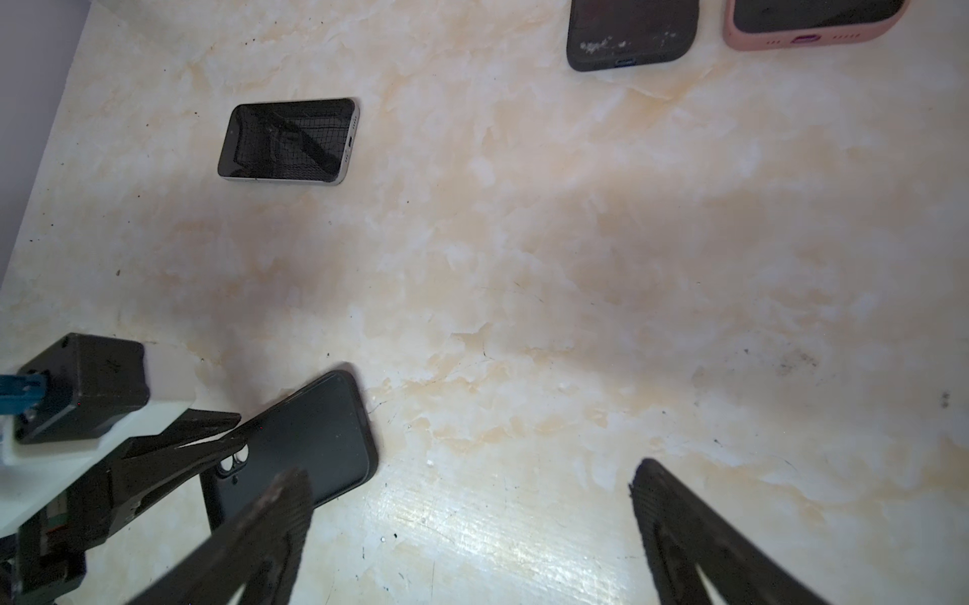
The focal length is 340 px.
**Question:** Which way should the gripper move sideways to bump into the pink-cased phone, right or left, from the camera's view?
**Answer:** Right.

**Question:** To centre the black phone case at (657, 23) by trimming the frame, which side should I trim, right or left?
**Answer:** Left.

**Question:** After a pan to centre the pink-cased phone that goes twice as far as needed, on which side of centre does the pink-cased phone end up, left or right?
**Answer:** Left.

**Question:** If a crop mistakenly cut the black phone case at (657, 23) out of the photo, which half was kept, left or right?
**Answer:** Left.

